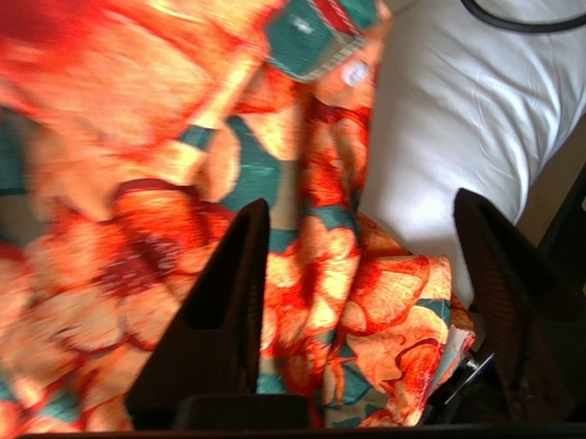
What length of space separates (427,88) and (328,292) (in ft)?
0.715

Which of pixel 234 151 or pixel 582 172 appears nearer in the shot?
pixel 234 151

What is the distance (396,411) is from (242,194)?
22.2cm

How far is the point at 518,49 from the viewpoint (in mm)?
383

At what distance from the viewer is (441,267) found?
311 mm

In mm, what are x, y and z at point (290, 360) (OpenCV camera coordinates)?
(-1, 109, 305)

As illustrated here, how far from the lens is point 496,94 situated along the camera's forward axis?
373mm

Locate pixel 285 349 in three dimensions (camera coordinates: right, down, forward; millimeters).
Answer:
(-5, 99, 303)

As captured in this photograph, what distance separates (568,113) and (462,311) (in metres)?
0.254

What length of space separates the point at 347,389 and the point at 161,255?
7.16 inches

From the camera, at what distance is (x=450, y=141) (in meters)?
0.361

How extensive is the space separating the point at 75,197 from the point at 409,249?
26.8 cm

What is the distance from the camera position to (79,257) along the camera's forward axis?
30.5 centimetres

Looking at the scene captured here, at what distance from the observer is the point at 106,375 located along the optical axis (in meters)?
0.304

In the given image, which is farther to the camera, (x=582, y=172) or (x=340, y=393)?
(x=582, y=172)

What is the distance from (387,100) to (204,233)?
0.206 meters

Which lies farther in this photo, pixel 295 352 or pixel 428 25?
pixel 428 25

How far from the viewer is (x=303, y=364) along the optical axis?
0.306m

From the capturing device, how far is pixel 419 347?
0.325 m

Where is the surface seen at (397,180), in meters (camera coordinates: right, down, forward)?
(0.095, -0.035, 0.353)

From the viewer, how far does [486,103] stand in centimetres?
37.0
